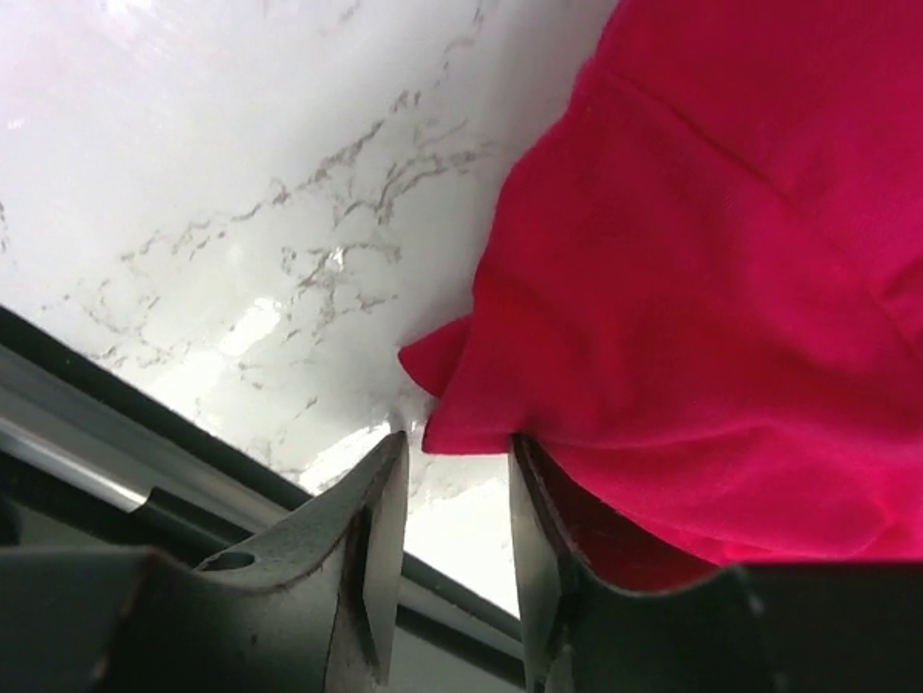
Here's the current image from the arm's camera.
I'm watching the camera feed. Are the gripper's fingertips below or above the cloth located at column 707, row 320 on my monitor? below
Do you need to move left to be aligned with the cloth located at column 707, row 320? no
